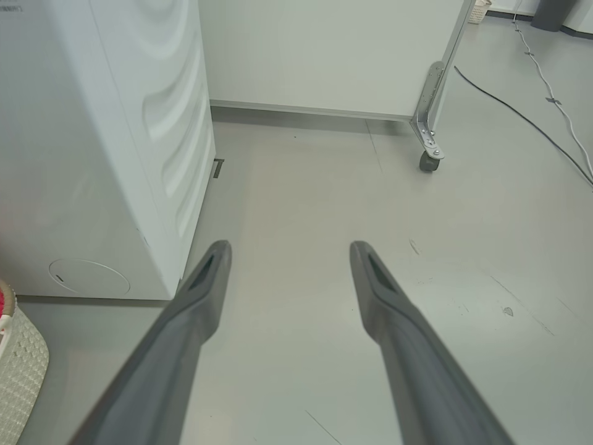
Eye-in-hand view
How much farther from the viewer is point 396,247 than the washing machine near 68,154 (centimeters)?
36.7cm
